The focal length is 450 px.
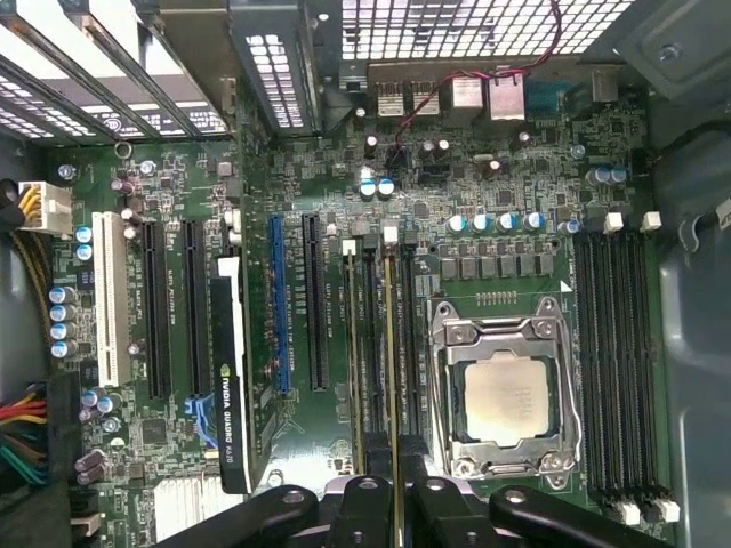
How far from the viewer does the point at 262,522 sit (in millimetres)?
95

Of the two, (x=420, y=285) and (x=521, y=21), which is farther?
(x=420, y=285)

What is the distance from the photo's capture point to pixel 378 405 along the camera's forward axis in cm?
23.4

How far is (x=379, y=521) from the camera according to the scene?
95mm

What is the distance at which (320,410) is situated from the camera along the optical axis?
0.24 meters

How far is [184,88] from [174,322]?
0.12 meters

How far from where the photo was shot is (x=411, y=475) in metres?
0.13

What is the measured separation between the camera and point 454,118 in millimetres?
227

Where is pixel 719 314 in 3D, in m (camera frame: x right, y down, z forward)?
(0.169, 0.016, 0.213)

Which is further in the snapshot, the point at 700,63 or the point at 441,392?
the point at 441,392

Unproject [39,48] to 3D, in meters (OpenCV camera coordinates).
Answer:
(-0.106, -0.076, 0.147)

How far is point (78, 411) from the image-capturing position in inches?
8.82

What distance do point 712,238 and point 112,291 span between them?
0.29 metres

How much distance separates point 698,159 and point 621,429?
142 millimetres

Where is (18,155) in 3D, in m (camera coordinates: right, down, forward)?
(-0.168, -0.061, 0.219)

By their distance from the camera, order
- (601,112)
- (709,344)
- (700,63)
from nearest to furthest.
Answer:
(700,63), (709,344), (601,112)

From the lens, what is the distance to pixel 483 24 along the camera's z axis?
179 millimetres

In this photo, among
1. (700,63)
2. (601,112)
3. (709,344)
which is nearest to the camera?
(700,63)

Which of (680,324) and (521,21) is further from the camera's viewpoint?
(680,324)

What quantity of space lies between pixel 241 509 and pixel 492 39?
0.20 m

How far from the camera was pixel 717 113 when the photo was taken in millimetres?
199

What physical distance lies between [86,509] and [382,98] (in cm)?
25.4
